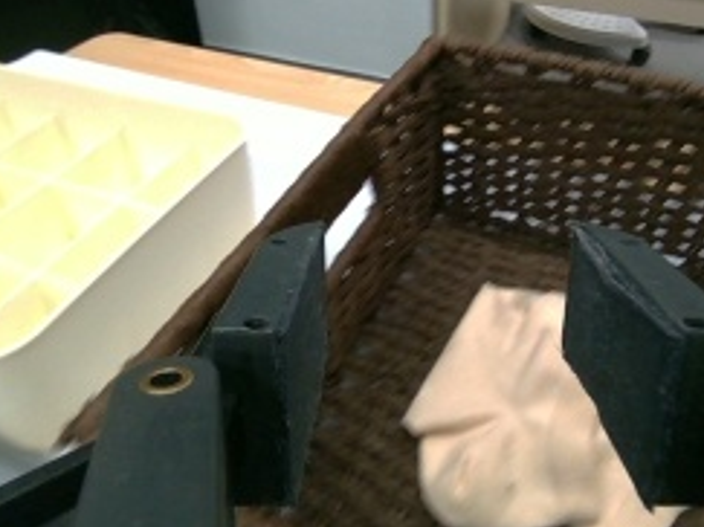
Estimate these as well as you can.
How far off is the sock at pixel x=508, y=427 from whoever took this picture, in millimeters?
~270mm
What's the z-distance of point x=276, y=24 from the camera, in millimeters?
~1699mm
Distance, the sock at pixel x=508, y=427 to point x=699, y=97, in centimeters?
~17.4cm
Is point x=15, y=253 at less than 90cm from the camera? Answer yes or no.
yes
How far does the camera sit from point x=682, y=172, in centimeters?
~30.7cm
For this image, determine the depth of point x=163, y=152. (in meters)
~0.415m
